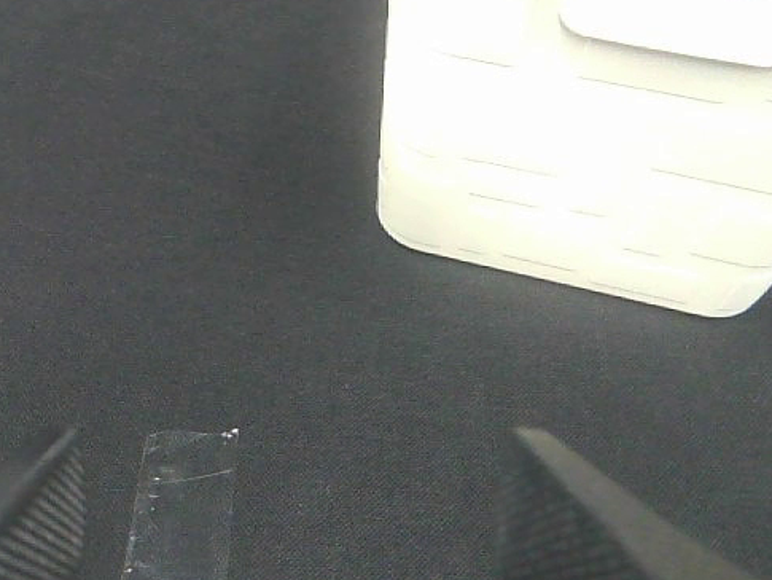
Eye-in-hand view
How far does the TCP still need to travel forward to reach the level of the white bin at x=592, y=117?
About 24.1 cm.
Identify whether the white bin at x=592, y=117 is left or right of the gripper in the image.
I'd say right.
